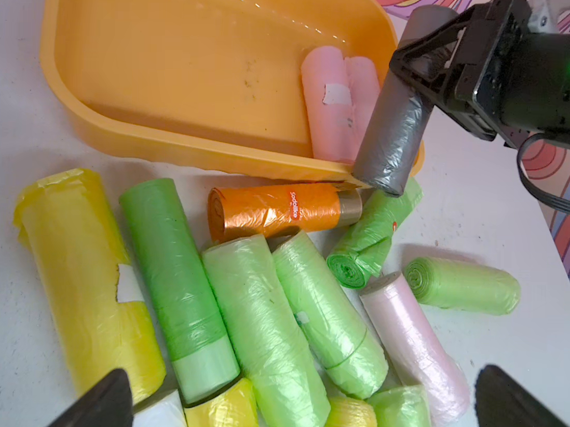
After a vertical flip (top swapped with bottom), which half of the image would the grey roll located at 393,136 be in, right or left?
right

Which side of the grey roll located at 393,136 is the yellow roll located at 64,218 on, left or right?
left

